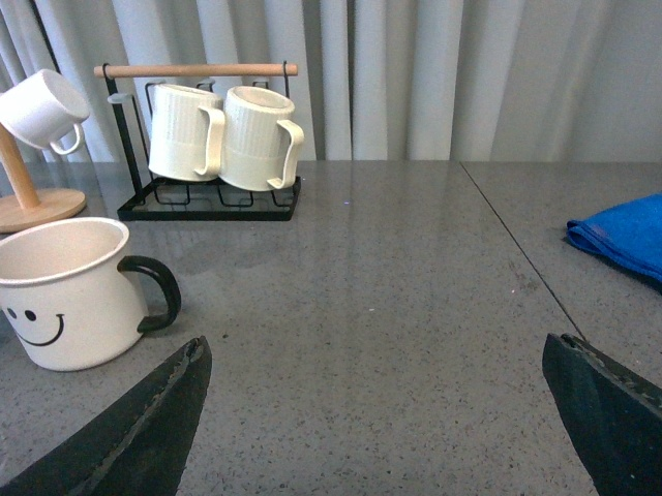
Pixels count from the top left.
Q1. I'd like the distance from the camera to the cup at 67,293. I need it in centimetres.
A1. 26.9cm.

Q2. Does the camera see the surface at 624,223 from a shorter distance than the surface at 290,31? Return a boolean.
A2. True

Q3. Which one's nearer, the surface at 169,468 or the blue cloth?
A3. The surface at 169,468.

